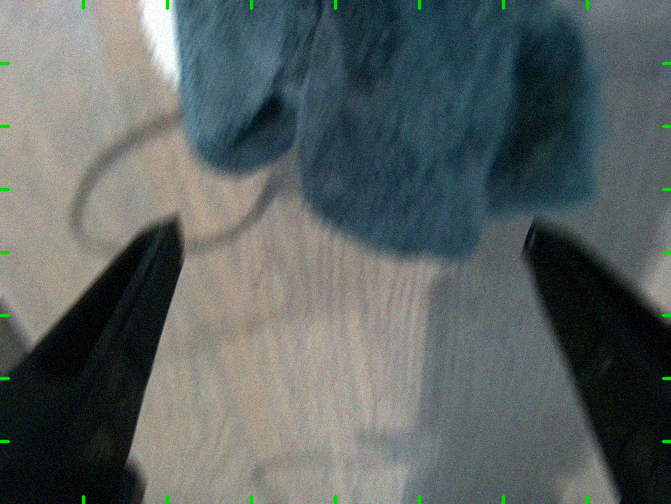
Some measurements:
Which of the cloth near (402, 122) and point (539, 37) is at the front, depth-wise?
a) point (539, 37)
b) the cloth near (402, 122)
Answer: b
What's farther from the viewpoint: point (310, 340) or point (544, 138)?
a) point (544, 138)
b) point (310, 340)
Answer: b
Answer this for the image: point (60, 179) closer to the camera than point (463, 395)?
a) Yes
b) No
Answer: a
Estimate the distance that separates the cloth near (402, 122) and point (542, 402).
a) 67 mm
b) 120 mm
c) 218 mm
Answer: c
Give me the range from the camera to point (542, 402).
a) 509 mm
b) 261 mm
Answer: b
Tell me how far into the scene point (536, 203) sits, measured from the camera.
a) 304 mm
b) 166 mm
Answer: b
